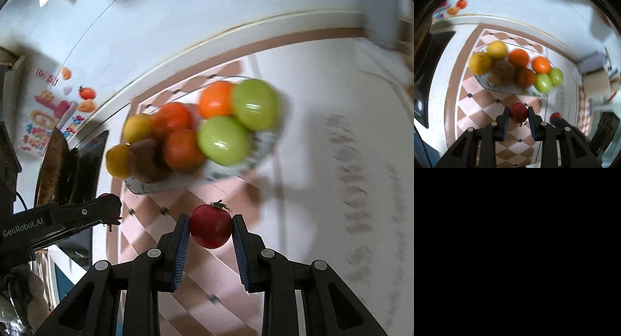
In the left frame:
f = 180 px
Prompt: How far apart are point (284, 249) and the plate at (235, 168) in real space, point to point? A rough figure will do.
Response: 10 cm

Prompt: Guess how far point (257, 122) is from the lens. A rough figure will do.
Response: 17 cm

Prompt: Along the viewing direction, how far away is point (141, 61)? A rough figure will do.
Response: 33 cm

